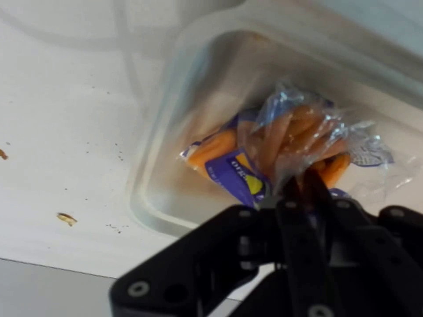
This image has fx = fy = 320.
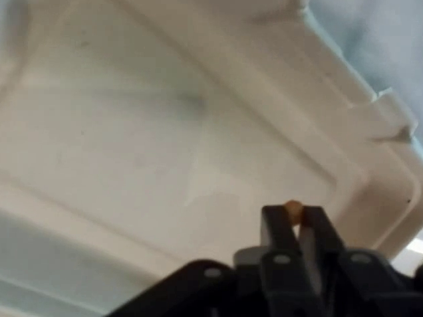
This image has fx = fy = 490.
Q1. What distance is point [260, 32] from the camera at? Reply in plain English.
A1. Approximately 0.188 meters.

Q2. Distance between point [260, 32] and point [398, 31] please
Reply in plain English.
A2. Looks like 0.081 meters.

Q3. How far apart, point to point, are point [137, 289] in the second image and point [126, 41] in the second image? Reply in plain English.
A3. It's about 0.121 meters.

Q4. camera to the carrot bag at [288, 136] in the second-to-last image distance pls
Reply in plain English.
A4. It's 0.156 meters away.

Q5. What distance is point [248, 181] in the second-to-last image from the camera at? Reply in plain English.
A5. I'd say 0.174 meters.

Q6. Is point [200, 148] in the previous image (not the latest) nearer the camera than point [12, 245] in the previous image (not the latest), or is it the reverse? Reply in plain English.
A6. I'd say point [200, 148] in the previous image (not the latest).

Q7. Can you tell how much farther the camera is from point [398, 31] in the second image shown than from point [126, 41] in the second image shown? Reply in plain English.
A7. 0.050 meters.

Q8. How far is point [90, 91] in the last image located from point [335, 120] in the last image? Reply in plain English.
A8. 0.108 meters or so.

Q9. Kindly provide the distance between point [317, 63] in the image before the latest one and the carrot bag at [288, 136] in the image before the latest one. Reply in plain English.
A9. ~0.038 meters

